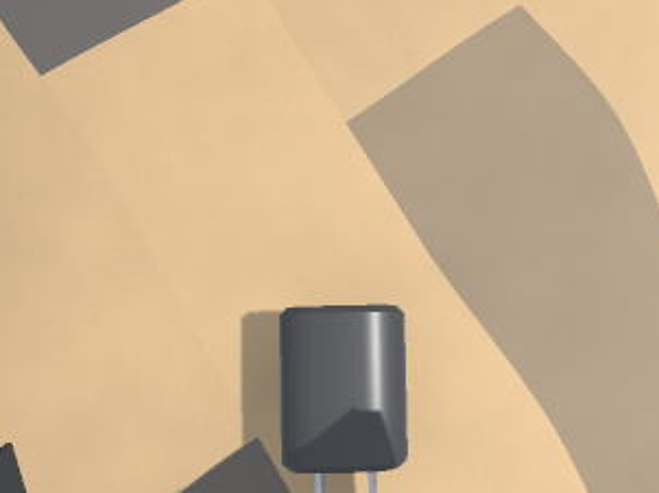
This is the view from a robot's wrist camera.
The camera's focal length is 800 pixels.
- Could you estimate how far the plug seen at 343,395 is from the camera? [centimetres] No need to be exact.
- About 18 centimeters
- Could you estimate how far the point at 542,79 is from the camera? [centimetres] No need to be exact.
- About 21 centimeters
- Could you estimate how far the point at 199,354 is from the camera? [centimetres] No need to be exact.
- About 21 centimeters
